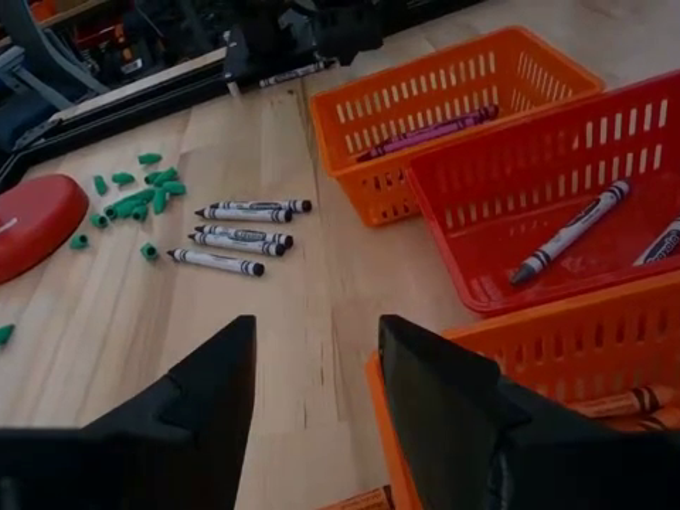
> If someone accidentally deleted half the image and the silvery grey crayon seen at [611, 197] survived, which half went, left or right?
left
> To close the horizontal gap between the silvery grey crayon seen at [611, 197] and the gripper by moving only the silvery grey crayon seen at [611, 197], should it be shifted left or right?
left
> Which has less clearance from the photo's top edge, the silvery grey crayon seen at [611, 197] or the orange crayon seen at [645, 398]?
the silvery grey crayon
> Answer true or false: in the wrist camera view, the gripper is to the left of the orange crayon seen at [645, 398].
true
